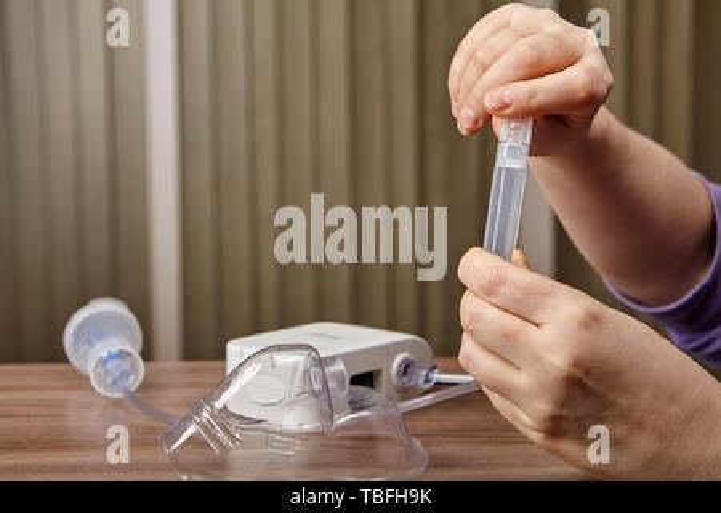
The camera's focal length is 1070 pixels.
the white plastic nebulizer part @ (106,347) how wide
about 5.1 cm
